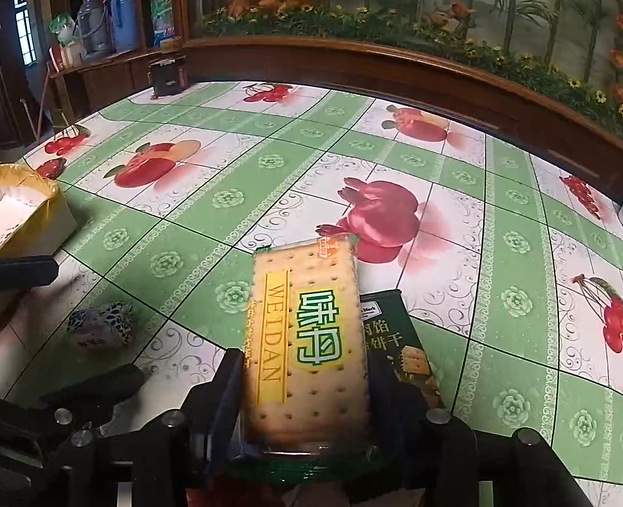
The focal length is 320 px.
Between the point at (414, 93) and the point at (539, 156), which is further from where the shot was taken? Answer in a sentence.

Of the two, the point at (539, 156) and the point at (414, 93), the farther is the point at (414, 93).

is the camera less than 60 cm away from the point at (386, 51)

no

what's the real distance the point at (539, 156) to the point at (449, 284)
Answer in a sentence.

Between the point at (539, 156) and the point at (449, 284), the distance is 29 cm.

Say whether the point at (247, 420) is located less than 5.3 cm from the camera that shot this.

no

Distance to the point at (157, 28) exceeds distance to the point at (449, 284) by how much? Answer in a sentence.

The depth of the point at (157, 28) exceeds that of the point at (449, 284) by 85 cm.

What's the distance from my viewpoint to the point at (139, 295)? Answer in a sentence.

Looking through the camera, the point at (139, 295) is about 16 cm away.

